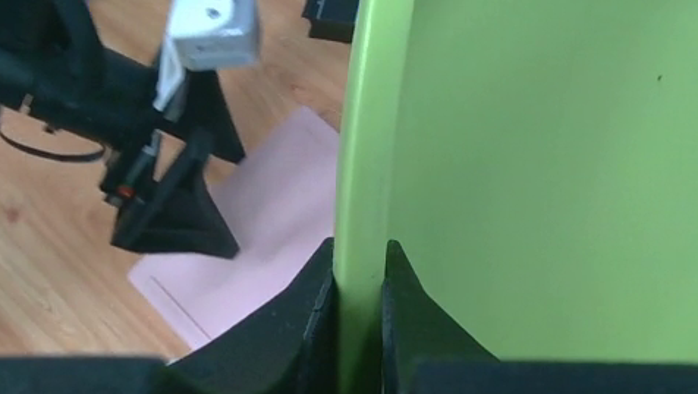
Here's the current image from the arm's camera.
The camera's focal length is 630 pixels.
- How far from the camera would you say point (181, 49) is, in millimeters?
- That's 336 mm.
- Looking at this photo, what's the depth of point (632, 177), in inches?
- It's roughly 7.3 in from the lens.
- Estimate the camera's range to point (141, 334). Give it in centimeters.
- Point (141, 334) sits about 55.7 cm away.
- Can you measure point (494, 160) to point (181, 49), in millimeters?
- Roughly 220 mm.
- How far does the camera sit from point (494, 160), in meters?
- 0.170 m, roughly.
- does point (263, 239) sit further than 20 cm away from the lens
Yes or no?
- Yes.
